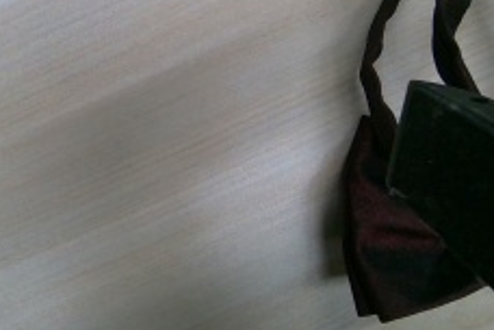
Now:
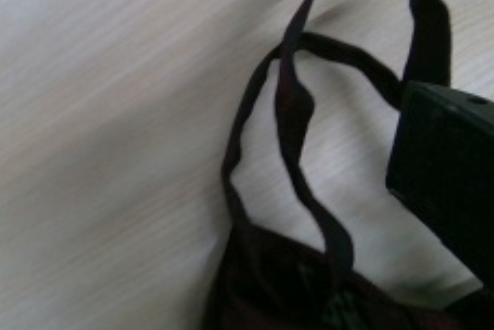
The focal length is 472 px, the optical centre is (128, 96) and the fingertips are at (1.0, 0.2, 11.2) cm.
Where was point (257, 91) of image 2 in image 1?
out of view
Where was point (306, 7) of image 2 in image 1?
out of view
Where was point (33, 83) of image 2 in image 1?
out of view
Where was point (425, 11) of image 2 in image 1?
out of view
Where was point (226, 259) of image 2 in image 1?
[355, 146]
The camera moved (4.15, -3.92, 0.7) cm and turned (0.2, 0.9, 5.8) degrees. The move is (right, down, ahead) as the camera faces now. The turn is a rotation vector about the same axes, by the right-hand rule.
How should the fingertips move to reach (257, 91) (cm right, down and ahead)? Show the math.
Match in image 1: out of view, so can't triangulate
Estimated depth ≈ 14.9 cm
Right of the camera = (x − centre x) × depth / focal length = (257 − 128) × 14.9 / 472 = 4.1 cm
Down from the camera = (y − centre y) × depth / focal length = (91 − 96) × 14.9 / 472 = -0.2 cm
From the fingertips = (right, down, depth) − fingertips = (4.1, -0.2, 14.9) − (1.0, 0.2, 11.2) = (3.1, -0.4, 3.7) cm
If I closed now, would that point be between the fingertips? no
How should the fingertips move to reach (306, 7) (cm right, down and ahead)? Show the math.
Match in image 1: out of view, so can't triangulate
Estimated depth ≈ 13.2 cm
Right of the camera = (x − centre x) × depth / focal length = (306 − 128) × 13.2 / 472 = 5.0 cm
Down from the camera = (y − centre y) × depth / focal length = (7 − 96) × 13.2 / 472 = -2.5 cm
From the fingertips = (right, down, depth) − fingertips = (5.0, -2.5, 13.2) − (1.0, 0.2, 11.2) = (4.0, -2.7, 2.0) cm
If I closed now, would that point be between the fingertips? no
